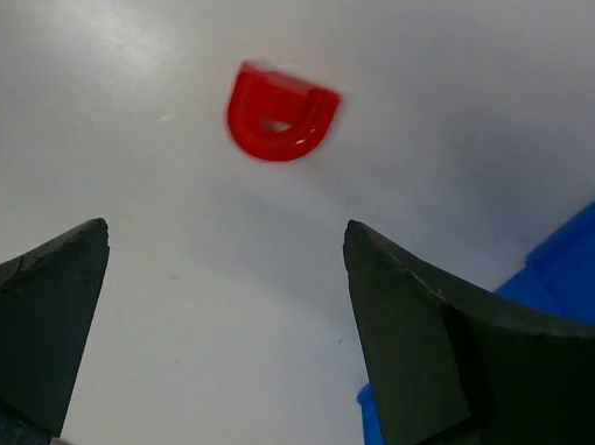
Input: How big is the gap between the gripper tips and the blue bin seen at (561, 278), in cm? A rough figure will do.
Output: My estimate: 17 centimetres.
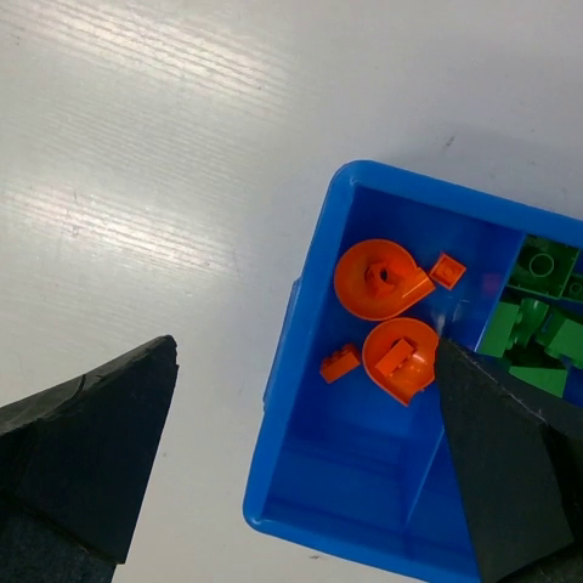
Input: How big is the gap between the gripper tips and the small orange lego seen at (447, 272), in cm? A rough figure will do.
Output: My estimate: 15 centimetres.
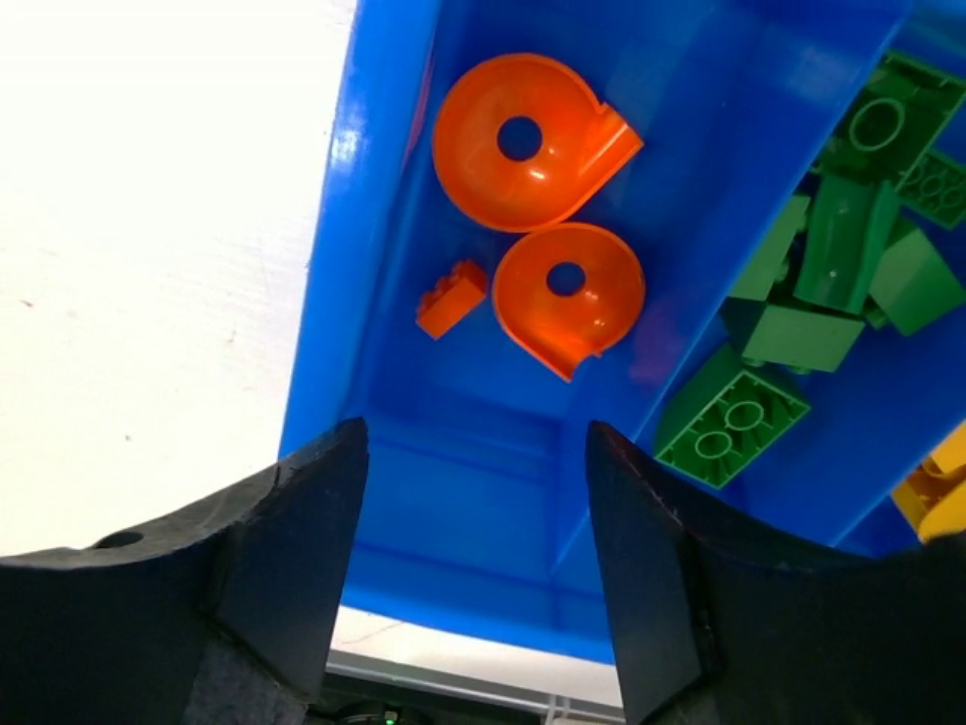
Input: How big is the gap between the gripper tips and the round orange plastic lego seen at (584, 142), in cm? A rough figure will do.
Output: My estimate: 9 centimetres.
